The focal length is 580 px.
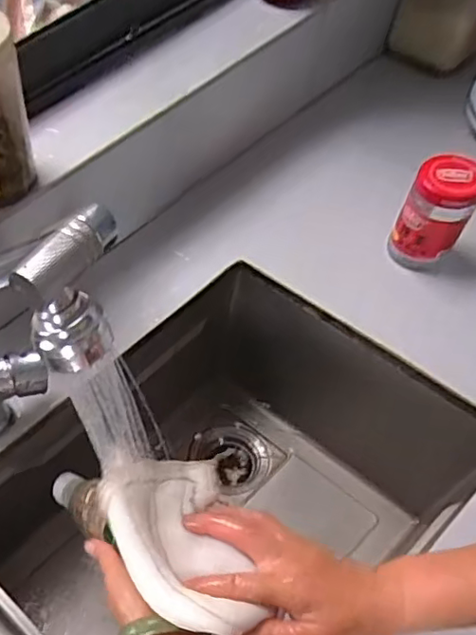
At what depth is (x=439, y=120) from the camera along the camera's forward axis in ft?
3.02

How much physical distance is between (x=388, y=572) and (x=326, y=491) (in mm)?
391

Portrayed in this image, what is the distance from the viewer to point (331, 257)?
77.7 centimetres

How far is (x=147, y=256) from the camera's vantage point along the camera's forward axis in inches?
27.83

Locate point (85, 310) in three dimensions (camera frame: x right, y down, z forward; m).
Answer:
(-0.090, -0.002, 0.342)

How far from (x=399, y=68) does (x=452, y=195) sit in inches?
14.94

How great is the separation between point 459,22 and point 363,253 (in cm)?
37.0

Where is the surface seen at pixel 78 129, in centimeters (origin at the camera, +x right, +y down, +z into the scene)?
(-18.0, -19.2, 68.6)

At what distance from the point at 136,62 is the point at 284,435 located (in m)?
0.49

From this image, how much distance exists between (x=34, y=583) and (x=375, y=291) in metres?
0.53

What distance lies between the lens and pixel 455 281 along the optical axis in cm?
75.6

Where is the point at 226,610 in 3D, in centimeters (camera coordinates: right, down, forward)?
(-0.5, 19.3, 35.6)

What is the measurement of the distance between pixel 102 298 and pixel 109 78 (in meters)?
0.26

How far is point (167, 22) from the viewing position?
803 mm

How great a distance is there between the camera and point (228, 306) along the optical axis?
0.77 metres

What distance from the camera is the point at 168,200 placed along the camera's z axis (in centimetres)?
77.0

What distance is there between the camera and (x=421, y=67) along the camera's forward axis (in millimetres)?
1026

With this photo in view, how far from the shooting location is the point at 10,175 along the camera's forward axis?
21.96 inches
